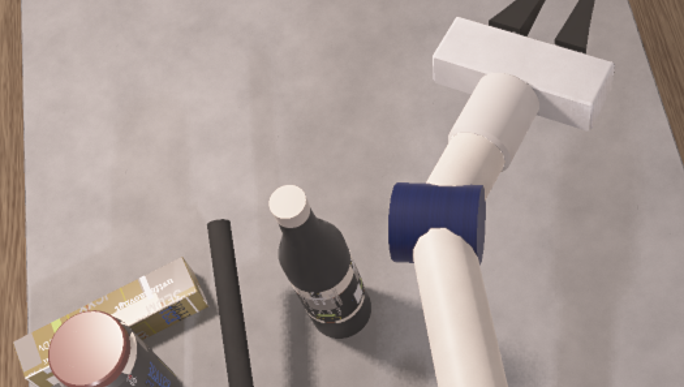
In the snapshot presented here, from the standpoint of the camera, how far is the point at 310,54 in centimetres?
124.9

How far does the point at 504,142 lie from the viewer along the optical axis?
83.1cm

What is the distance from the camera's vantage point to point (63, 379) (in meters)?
0.954

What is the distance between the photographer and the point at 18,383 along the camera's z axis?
5.984 feet

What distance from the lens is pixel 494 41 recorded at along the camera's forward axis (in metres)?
0.890

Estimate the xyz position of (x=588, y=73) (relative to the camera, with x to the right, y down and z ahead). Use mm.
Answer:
(186, -91, 861)

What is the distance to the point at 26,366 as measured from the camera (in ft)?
3.575

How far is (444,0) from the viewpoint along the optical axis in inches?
49.15

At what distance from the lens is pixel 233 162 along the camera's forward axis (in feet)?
3.944

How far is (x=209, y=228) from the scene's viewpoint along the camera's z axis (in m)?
1.029
